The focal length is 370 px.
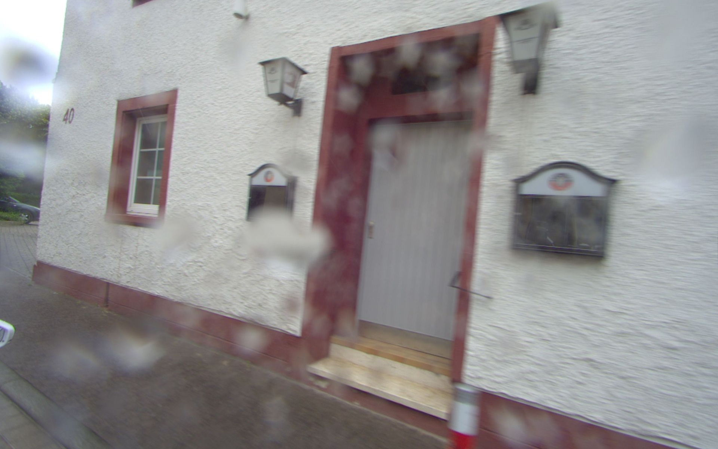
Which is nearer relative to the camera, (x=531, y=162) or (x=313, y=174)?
(x=531, y=162)

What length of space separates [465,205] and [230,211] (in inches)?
92.1

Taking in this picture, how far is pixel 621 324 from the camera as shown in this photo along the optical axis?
6.90 feet

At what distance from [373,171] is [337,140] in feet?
1.66

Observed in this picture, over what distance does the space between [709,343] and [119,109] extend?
6301mm

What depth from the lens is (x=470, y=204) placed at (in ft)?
10.1

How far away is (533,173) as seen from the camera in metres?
2.41

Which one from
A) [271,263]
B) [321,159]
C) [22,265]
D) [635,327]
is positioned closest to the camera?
[635,327]

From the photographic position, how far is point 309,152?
3307 millimetres

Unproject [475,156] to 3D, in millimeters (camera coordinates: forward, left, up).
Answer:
(2636, -819, 535)

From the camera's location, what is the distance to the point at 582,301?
7.28 ft

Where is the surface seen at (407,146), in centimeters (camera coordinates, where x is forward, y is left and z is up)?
(345, -44, 79)

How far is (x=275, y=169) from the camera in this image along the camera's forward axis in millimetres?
3439

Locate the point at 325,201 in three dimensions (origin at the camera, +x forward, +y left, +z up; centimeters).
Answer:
(323, 31, 28)

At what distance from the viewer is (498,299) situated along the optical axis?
2.45 metres

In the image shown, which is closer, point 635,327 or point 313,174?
point 635,327

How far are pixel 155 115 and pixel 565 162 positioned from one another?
188 inches

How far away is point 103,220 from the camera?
5.06 m

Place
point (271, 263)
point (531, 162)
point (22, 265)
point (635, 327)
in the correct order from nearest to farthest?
point (635, 327) < point (531, 162) < point (271, 263) < point (22, 265)

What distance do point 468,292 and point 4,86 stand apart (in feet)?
124

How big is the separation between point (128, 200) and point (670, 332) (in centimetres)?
585

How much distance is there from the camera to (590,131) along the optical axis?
7.24 ft
